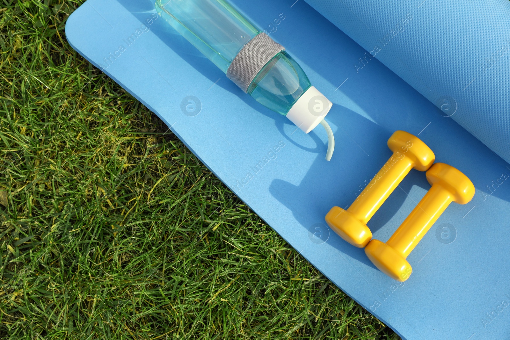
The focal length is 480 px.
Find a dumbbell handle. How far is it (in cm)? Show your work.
Pixel: (420, 220)
Edges: (396, 249), (445, 189)
Span in the image = sqrt((445 - 396)^2 + (249 - 189)^2) = 77 px
True span: about 9.4 cm
Distance from the camera = focal length * true span / span in the image = 480 * 9.4 / 77 = 58.6 cm
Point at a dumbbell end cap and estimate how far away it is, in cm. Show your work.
Pixel: (412, 149)
Edges: (391, 134), (432, 163)
Span in the image = sqrt((432 - 391)^2 + (163 - 134)^2) = 50 px
True span: about 6.1 cm
Distance from the camera = focal length * true span / span in the image = 480 * 6.1 / 50 = 58.6 cm
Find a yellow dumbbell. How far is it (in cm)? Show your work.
Pixel: (420, 220)
Edges: (380, 269), (459, 171)
Span in the image = sqrt((459 - 380)^2 + (269 - 171)^2) = 126 px
True span: about 15.2 cm
Distance from the camera = focal length * true span / span in the image = 480 * 15.2 / 126 = 57.9 cm
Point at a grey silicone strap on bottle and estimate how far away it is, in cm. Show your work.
Pixel: (252, 60)
Edges: (233, 81), (271, 39)
Span in the image = sqrt((271 - 233)^2 + (81 - 39)^2) = 57 px
True span: about 7.0 cm
Distance from the camera = focal length * true span / span in the image = 480 * 7.0 / 57 = 58.9 cm
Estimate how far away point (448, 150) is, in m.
0.620
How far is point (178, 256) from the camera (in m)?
0.642
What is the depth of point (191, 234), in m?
0.651
